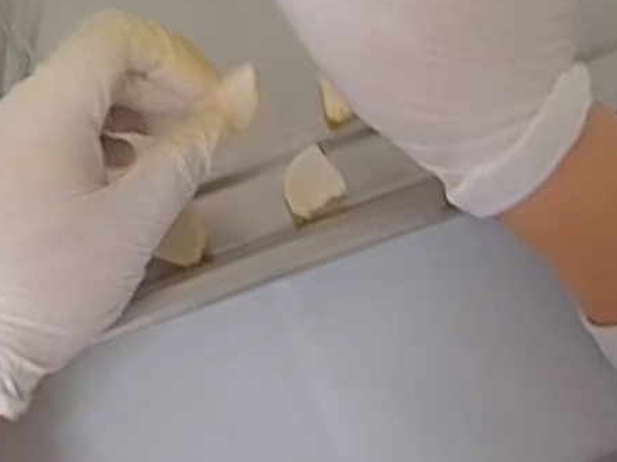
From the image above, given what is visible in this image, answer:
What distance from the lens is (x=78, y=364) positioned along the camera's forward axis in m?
0.358

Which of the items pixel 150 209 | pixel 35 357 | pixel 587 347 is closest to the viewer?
pixel 35 357

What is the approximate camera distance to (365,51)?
293 mm

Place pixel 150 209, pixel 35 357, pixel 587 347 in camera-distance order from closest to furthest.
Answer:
pixel 35 357
pixel 150 209
pixel 587 347

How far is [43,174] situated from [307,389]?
145mm

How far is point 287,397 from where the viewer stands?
0.373m

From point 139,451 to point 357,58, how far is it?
0.175 meters

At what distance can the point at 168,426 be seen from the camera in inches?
14.41

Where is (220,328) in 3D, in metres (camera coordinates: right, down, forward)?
(-0.035, 0.039, 0.370)

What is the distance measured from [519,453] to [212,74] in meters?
0.189

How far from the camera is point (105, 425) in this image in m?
0.362

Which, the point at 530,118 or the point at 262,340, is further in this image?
the point at 262,340

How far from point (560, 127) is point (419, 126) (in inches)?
1.73

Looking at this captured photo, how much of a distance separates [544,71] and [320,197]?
0.128 m

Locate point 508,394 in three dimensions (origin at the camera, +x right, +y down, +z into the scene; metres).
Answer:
(0.079, 0.065, 0.375)

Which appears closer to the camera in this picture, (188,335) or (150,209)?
(150,209)

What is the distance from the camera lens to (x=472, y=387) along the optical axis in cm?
37.7

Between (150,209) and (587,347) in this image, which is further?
(587,347)

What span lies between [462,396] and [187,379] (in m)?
0.110

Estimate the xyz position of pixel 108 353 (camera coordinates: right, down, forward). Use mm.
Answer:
(-77, 47, 359)

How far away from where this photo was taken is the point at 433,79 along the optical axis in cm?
29.1

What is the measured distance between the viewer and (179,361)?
1.207 feet

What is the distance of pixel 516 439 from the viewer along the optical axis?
0.375m
